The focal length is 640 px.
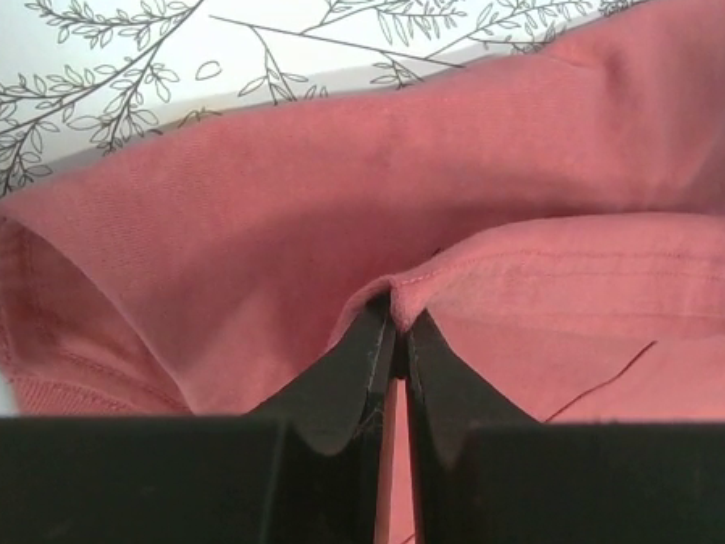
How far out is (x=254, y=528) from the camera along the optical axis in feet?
0.104

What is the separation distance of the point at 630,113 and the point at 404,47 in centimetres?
9.0

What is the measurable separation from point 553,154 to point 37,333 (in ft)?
0.521

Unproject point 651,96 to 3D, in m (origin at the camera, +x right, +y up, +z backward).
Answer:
(0.104, 0.063, -0.218)

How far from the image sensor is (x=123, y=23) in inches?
5.90

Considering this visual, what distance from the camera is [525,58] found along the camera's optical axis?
19.7cm

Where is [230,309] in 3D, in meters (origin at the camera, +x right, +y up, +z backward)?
(-0.035, -0.010, -0.175)

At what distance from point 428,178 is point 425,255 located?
1.01 inches

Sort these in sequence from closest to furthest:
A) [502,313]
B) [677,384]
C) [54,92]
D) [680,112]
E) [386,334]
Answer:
[386,334], [54,92], [502,313], [680,112], [677,384]

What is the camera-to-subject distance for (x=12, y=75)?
14.4 centimetres

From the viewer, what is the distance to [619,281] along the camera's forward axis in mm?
208

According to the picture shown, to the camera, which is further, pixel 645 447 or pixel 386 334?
pixel 386 334

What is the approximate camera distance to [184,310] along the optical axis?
0.166 meters

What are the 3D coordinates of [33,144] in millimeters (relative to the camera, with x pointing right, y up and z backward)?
(-77, 30, -151)

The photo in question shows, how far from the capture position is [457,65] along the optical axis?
19.3 centimetres

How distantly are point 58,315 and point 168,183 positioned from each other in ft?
0.143

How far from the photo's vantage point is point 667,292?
0.217 m

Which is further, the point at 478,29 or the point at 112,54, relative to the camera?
the point at 478,29

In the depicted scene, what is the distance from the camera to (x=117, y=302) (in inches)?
6.01

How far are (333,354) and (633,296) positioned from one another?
14.5 cm

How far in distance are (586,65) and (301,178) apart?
106 millimetres

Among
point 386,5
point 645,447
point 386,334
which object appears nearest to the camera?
point 645,447
